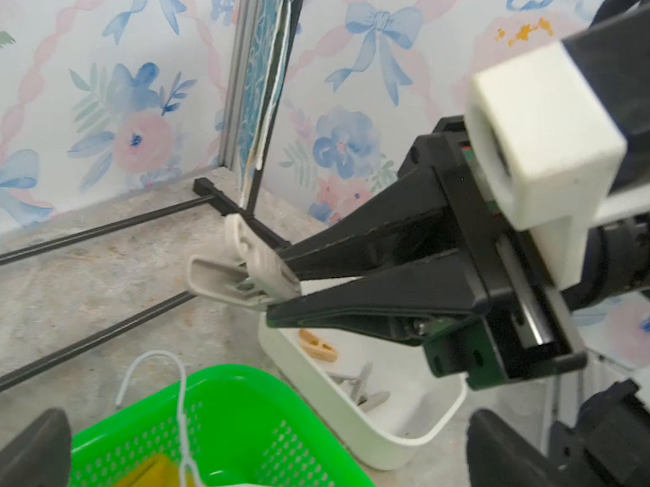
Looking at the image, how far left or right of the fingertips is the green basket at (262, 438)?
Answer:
0.5 inches left
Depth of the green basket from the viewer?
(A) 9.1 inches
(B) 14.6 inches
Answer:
B
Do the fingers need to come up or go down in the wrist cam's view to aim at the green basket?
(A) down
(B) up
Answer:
A
